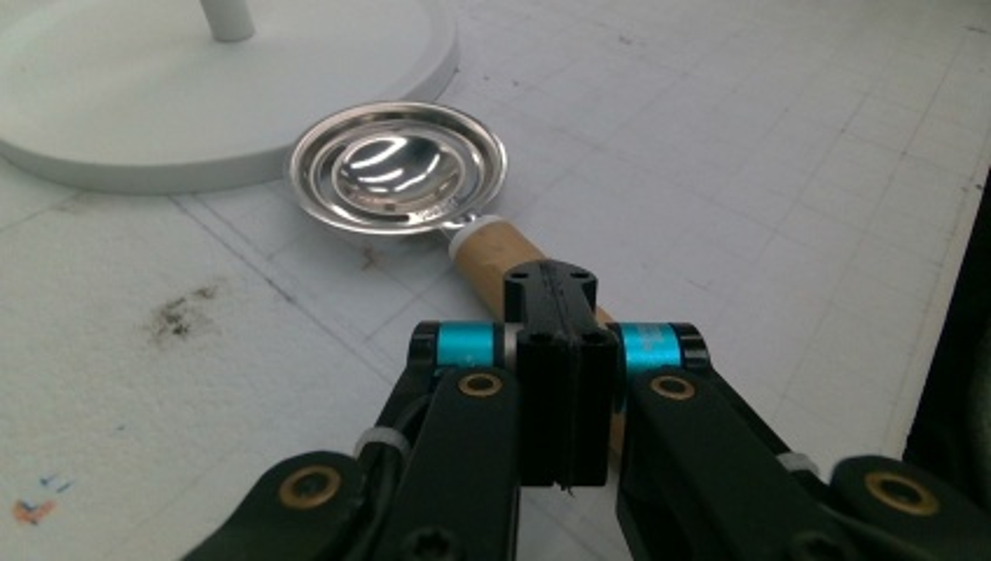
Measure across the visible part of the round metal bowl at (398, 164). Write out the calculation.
True span ≈ 7.4 cm
Edge pixels: (286, 168), (506, 168)
Span in the image = 506 - 286 = 220 px
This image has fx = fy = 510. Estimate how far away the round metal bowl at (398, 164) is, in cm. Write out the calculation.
Distance = focal length * true span / span in the image = 510 * 7.4 / 220 = 17.2 cm
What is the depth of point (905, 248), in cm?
16.8
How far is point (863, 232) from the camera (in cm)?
17.3
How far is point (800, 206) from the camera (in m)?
0.181
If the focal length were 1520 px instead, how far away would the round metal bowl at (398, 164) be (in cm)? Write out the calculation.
Distance = focal length * true span / span in the image = 1520 * 7.4 / 220 = 51.1 cm
